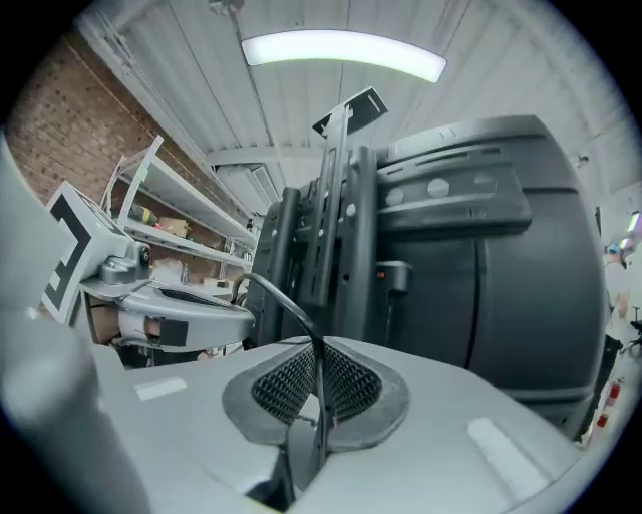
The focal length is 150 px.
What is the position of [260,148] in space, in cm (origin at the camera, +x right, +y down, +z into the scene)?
(-79.0, -146.6, 161.9)

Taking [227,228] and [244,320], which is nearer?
[244,320]

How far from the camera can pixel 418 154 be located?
27.3 centimetres

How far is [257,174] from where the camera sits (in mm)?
1833

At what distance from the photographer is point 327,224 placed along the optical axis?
292mm

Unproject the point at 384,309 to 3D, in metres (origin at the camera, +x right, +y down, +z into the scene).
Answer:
(0.109, 0.084, 0.246)

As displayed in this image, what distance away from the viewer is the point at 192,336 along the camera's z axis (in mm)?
76

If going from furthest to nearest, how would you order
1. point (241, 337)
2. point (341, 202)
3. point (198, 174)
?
point (198, 174) > point (341, 202) > point (241, 337)

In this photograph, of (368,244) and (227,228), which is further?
(227,228)

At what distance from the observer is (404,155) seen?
0.30m

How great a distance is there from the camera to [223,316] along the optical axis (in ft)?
0.32

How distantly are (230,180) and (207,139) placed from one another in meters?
0.67

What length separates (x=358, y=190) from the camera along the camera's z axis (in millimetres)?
199

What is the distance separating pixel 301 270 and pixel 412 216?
0.30 metres

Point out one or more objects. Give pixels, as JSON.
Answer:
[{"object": "cable", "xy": [281, 297]}]

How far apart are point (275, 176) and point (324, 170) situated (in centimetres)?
237.1

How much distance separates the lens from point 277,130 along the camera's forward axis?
1404mm

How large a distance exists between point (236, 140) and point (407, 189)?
2.32 m
